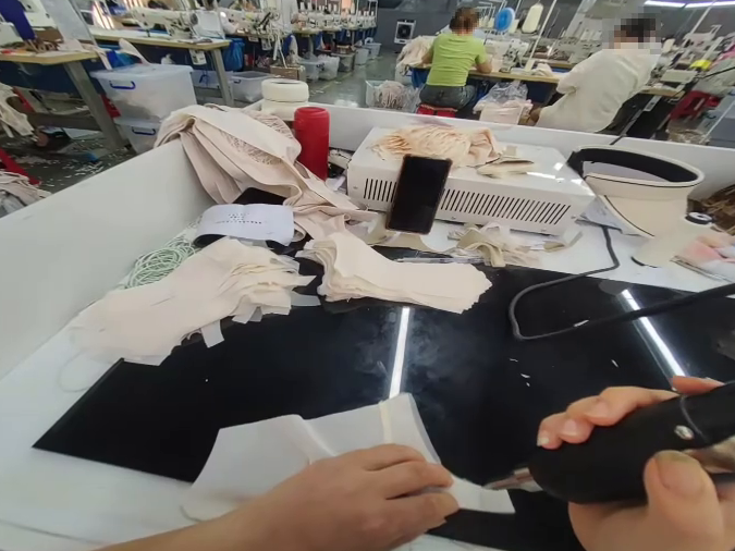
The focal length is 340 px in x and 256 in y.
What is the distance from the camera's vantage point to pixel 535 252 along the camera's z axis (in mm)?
540

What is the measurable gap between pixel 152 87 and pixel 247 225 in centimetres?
219.0

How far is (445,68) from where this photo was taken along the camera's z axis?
232.4 centimetres

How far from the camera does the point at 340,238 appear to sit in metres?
0.442

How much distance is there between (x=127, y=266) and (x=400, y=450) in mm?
417

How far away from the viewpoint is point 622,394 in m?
0.182

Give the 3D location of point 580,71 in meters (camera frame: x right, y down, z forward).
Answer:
(1.318, -1.684, 2.137)

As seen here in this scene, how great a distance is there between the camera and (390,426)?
0.298 m

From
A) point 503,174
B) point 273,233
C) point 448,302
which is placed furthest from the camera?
point 503,174

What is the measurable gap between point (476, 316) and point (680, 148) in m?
0.728

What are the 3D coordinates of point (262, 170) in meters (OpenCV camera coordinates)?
(-0.163, -0.215, 0.511)

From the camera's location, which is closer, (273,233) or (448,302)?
(448,302)

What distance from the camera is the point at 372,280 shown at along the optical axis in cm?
41.2

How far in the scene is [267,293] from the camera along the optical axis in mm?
387

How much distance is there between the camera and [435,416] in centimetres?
32.0

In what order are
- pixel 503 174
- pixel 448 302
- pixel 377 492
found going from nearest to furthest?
pixel 377 492
pixel 448 302
pixel 503 174

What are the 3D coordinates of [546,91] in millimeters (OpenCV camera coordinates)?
(1436, -1972, 2758)

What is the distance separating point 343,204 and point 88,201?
12.95 inches

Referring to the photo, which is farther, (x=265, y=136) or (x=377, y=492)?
(x=265, y=136)

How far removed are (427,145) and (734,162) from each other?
2.275 feet

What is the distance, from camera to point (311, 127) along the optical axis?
1.897 ft

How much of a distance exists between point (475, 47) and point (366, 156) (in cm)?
256.8
